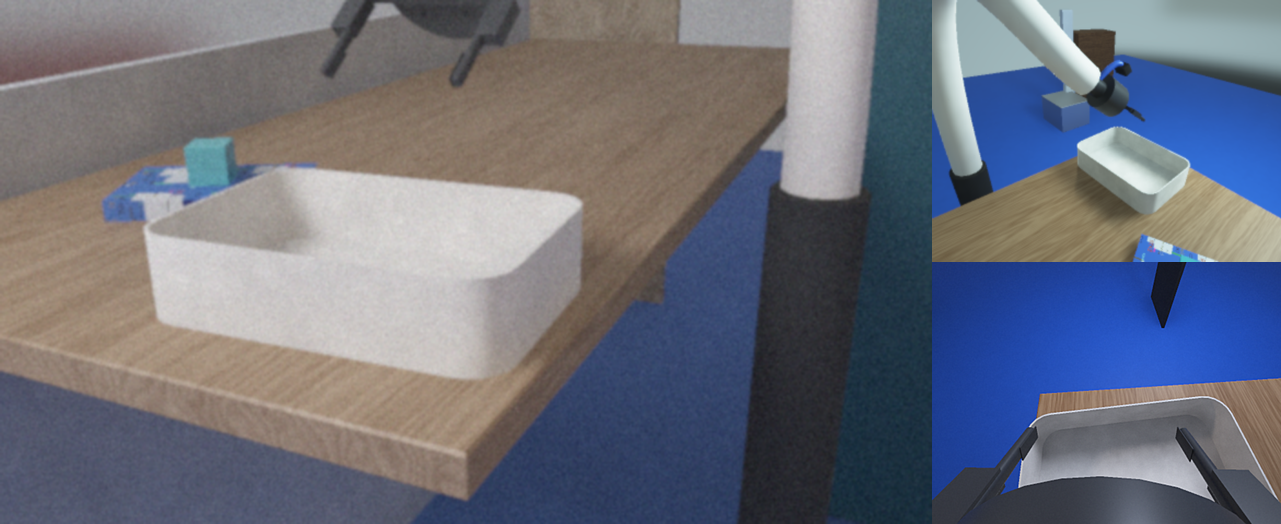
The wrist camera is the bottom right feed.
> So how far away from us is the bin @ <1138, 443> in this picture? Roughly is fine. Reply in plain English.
Looks like 28cm.
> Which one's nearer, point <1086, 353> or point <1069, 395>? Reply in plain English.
Point <1069, 395>, by the look of it.
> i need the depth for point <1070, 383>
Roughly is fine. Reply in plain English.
It's 145cm away.
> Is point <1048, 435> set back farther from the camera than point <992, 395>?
no
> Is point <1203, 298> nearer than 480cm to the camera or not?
yes
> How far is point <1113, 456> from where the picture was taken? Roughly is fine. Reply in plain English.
Around 27cm.
